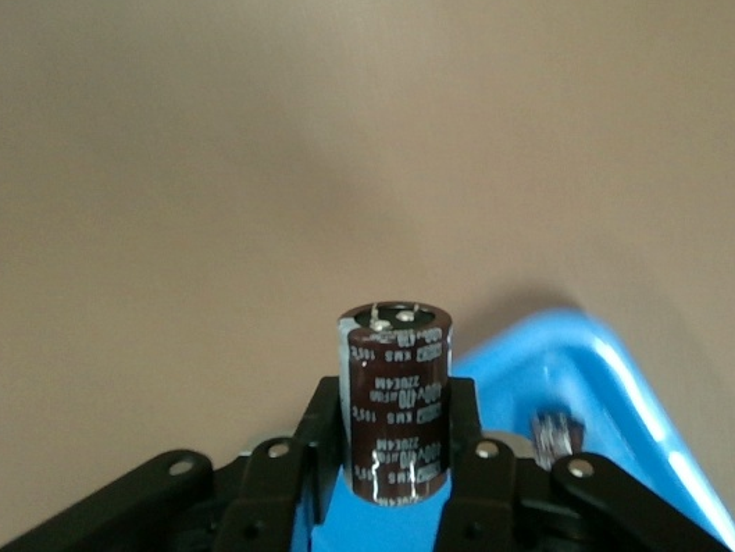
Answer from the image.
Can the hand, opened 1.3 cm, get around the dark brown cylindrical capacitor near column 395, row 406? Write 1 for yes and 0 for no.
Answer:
0
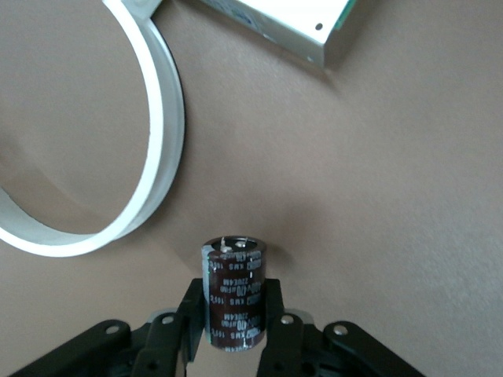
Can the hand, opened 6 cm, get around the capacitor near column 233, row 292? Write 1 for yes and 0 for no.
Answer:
1
